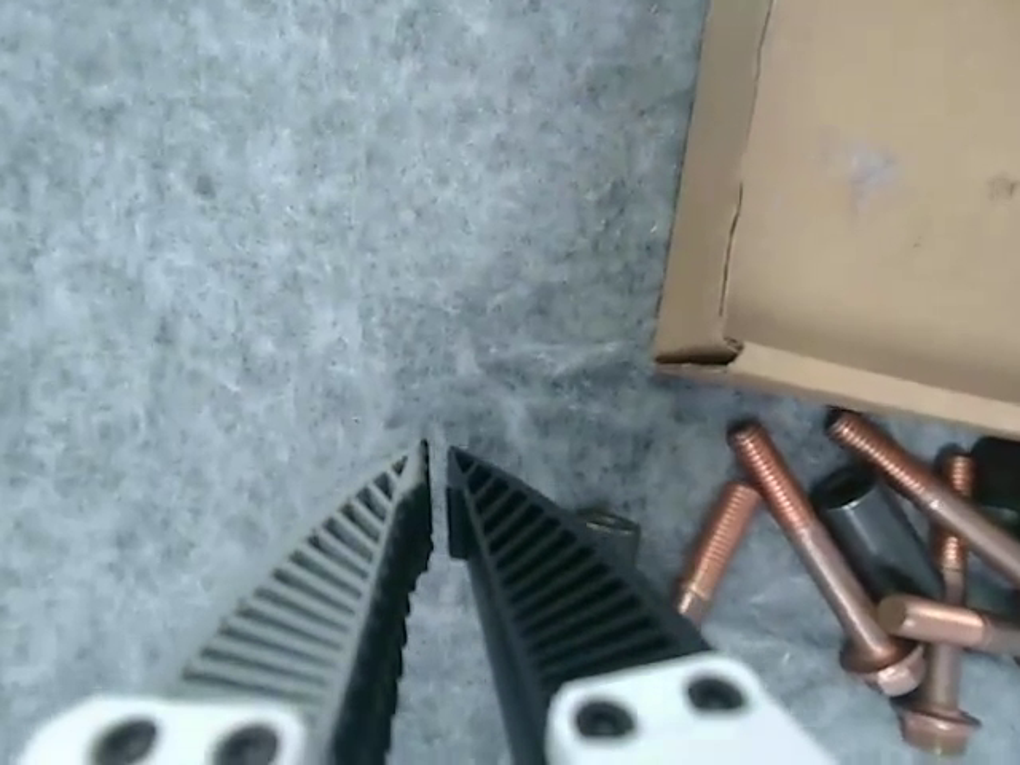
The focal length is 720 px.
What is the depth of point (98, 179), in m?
0.151
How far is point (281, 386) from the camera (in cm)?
15.5
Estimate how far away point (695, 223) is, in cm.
15.2
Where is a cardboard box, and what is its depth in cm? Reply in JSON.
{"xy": [845, 270], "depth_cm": 17.1}
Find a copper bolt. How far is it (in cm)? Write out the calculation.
Position in the image: (890, 665)
Edges: (730, 445), (907, 693)
Span in pixels = √((907 - 730)² + (693 - 445)²) = 305 px
Actual span ≈ 7.1 cm
Distance = focal length × actual span / span in pixels = 720 × 7.1 / 305 = 16.8 cm
